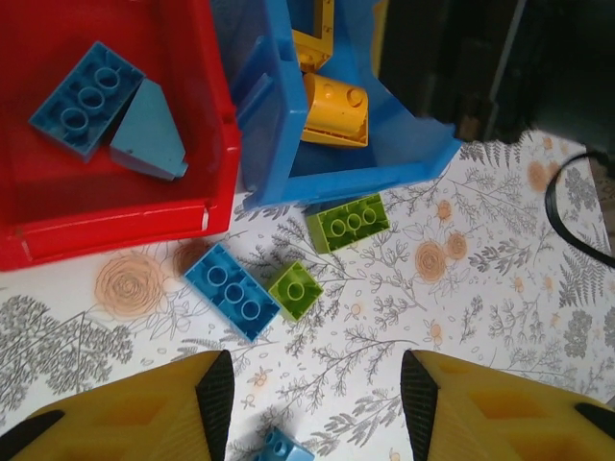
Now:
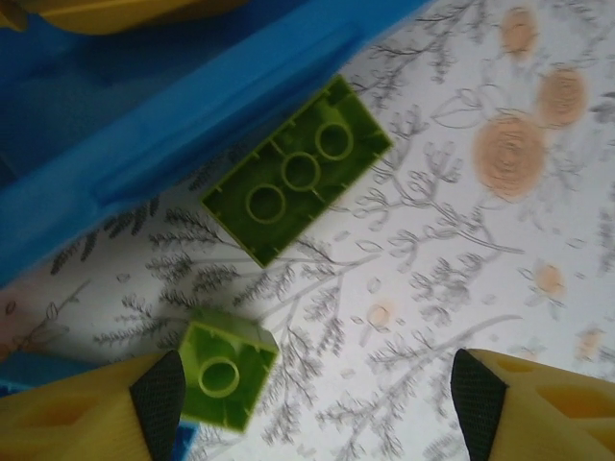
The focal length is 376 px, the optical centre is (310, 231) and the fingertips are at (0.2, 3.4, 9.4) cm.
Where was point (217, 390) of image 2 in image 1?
[293, 297]
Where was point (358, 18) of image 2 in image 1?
[400, 176]
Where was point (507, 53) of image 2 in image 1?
[438, 217]
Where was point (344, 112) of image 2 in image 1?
[373, 208]
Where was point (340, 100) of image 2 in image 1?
[373, 203]
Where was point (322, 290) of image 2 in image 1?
[336, 284]
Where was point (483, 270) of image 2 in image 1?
[407, 310]
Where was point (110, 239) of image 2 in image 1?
[263, 217]
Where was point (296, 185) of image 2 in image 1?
[351, 226]
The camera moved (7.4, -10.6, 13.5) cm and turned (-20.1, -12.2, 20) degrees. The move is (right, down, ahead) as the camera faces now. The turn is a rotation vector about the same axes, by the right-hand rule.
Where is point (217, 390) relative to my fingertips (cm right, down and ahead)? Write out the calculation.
In image 1: (293, 297)
Lens distortion: small
With the camera's turn undone = (293, 297) rotated by (20.1, 12.2, -20) degrees = (374, 153)
Disparity in y = 153 - 390 = -237 px
Pixels from centre = 153 - 231 = -78 px
Depth = (focal length · move down - pixels from centre · move ahead) / disparity = (376 · (-10.6) - (-78) · 13.5) / (-237) = (-3985.6 - (-1053)) / (-237) = -2932.6 / (-237) = 12.4 cm
Right of the camera = (x - centre x) · depth / focal length = (217 - 310) · 12.4 / 376 = -3.1 cm
Down from the camera = (y - centre y) · depth / focal length = (390 - 231) · 12.4 / 376 = 5.2 cm
From the fingertips = (right, down, depth) - fingertips = (-3.1, 5.2, 12.4) - (0.2, 3.4, 9.4) = (-3.3, 1.8, 3.0) cm
Between the fingers? no
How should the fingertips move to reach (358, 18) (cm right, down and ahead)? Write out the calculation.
In image 1: (400, 176)
Lens distortion: small
With the camera's turn undone = (400, 176) rotated by (20.1, 12.2, -20) degrees = (453, -33)
Disparity in x = 453 - 358 = 95 px
Pixels from centre = 453 - 310 = 143 px
Depth = (focal length · move right - pixels from centre · move ahead) / disparity = (376 · 7.4 - 143 · 13.5) / 95 = (2782.4 - 1930.5) / 95 = 851.9 / 95 = 9.0 cm
Right of the camera = (x - centre x) · depth / focal length = (358 - 310) · 9.0 / 376 = 1.1 cm
Down from the camera = (y - centre y) · depth / focal length = (18 - 231) · 9.0 / 376 = -5.1 cm
From the fingertips = (right, down, depth) - fingertips = (1.1, -5.1, 9.0) - (0.2, 3.4, 9.4) = (0.9, -8.5, -0.4) cm
Between the fingers? no
